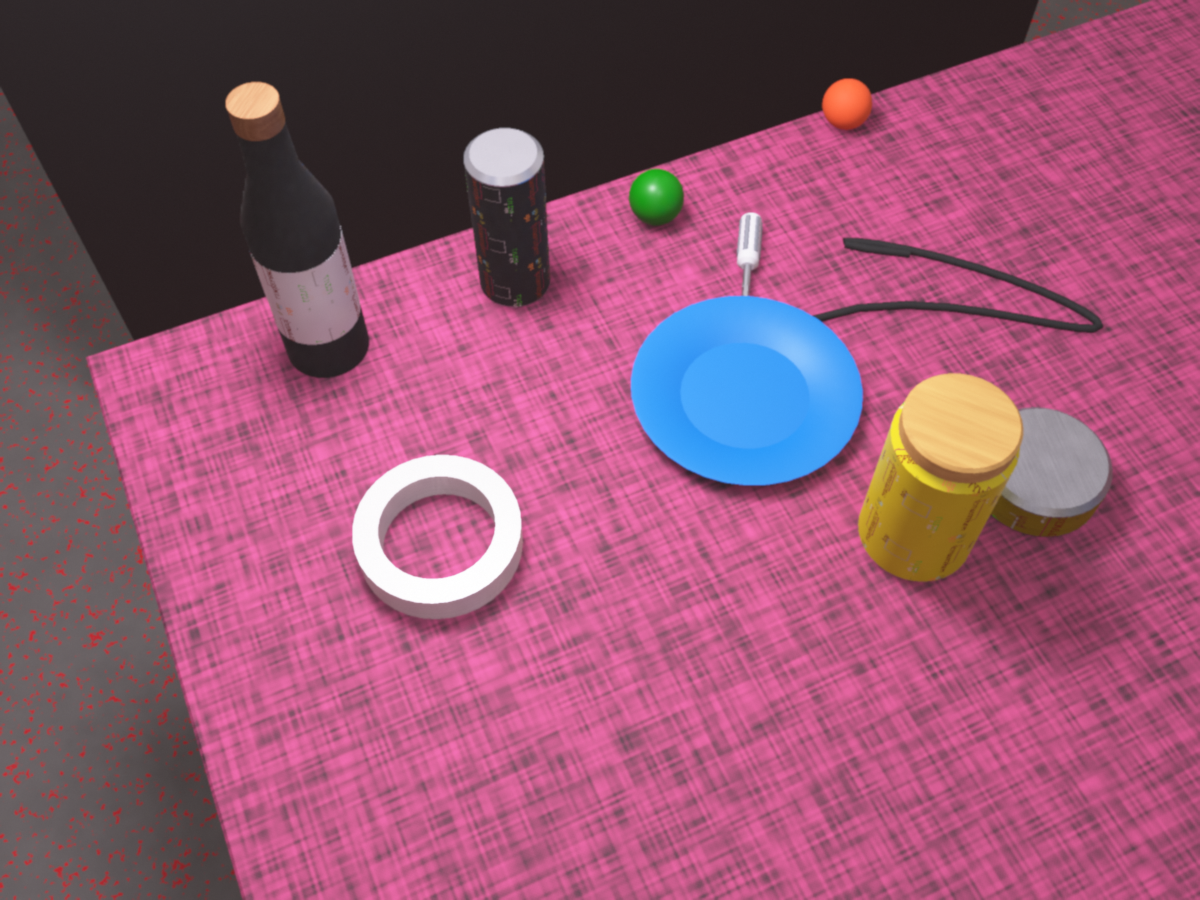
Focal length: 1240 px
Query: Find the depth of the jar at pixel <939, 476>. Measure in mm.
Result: 699 mm
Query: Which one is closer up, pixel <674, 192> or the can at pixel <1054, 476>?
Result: the can at pixel <1054, 476>
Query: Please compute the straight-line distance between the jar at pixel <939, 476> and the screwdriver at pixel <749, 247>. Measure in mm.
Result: 298 mm
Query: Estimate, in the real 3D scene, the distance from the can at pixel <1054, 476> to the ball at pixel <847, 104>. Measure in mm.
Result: 361 mm
